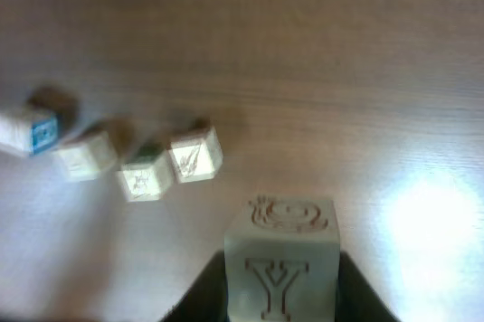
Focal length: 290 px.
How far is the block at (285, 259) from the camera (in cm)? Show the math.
Physical span ≈ 2.9 cm
Edges: (225, 259), (338, 259)
Span in the image = 338 - 225 = 113 px
Distance = focal length × physical span / span in the image = 290 × 2.9 / 113 = 7.4 cm
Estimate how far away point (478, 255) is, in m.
0.289
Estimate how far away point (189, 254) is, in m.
0.325
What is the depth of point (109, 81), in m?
0.245
